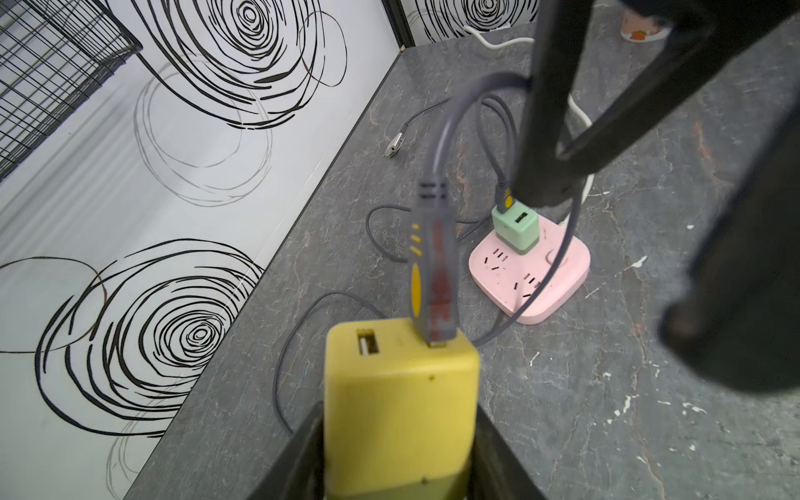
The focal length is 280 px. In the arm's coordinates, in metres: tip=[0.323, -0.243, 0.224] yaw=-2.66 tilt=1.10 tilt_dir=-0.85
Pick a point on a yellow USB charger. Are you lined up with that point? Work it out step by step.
Yellow USB charger: pixel (398, 389)
Spot straight below the gripper: (397, 411)
Error right in the picture ≈ 0.014 m
Error up in the picture ≈ 0.002 m
Picture right, in the arm's axes = (cos(yaw), sin(yaw)) = (cos(-2.66), sin(-2.66)) = (-0.886, -0.463)
Picture up, in the arm's axes = (-sin(yaw), cos(yaw)) = (0.463, -0.886)
Move = error right × picture right + error up × picture up = 0.014 × (-0.886, -0.463) + 0.002 × (0.463, -0.886) = (-0.011, -0.008) m
New position = tip + move = (0.323, -0.243) + (-0.011, -0.008) = (0.312, -0.251) m
Length of the move = √((-0.011)² + (-0.008)²) = 0.014 m
Lined up (within 0.02 m)? 0.014 < 0.02, so yes
